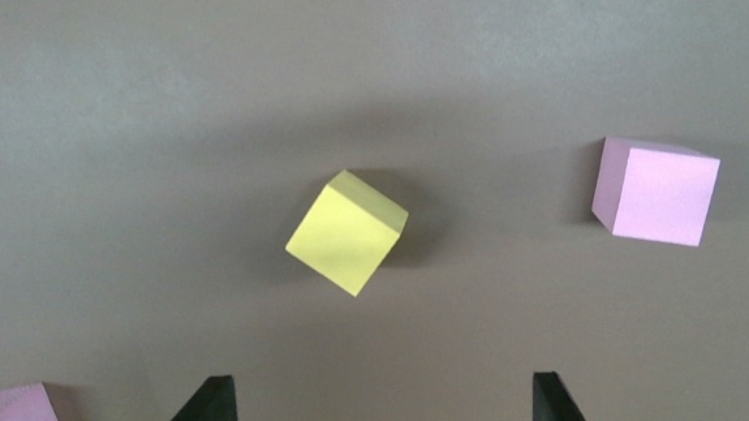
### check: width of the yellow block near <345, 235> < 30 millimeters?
No

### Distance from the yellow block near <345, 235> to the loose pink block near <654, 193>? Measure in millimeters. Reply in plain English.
roughly 212 millimeters

